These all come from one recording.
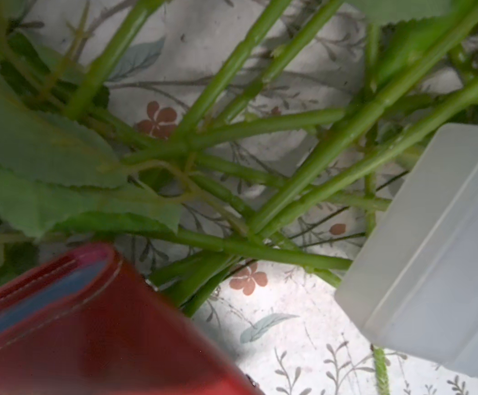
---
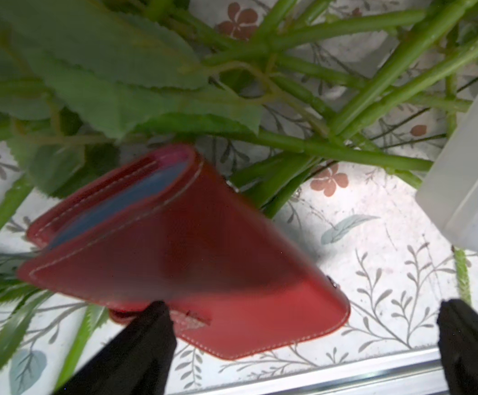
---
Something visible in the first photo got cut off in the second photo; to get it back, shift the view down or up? up
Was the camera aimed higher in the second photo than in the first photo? no
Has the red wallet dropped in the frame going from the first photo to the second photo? no
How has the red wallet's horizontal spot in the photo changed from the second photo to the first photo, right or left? left
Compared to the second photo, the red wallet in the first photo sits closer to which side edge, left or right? left
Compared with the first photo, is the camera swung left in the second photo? yes
